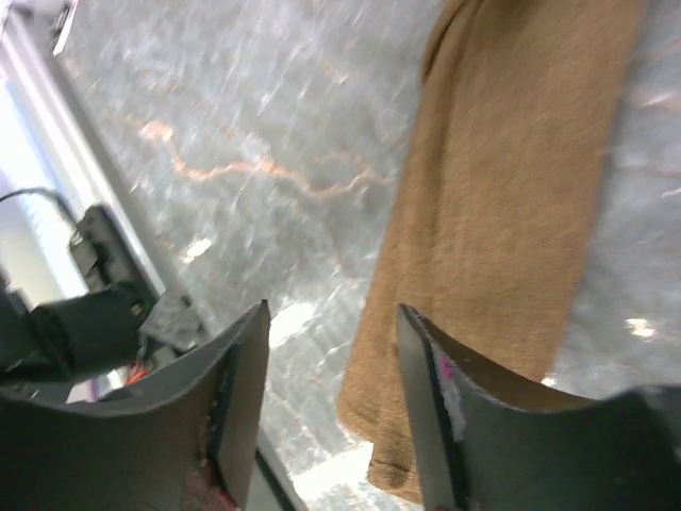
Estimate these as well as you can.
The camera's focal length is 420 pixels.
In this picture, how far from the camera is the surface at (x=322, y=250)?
9.4 inches
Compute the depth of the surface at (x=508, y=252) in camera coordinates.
6.2 inches
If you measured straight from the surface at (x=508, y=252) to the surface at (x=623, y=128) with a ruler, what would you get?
2.6 inches
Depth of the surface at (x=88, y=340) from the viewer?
11.2 inches
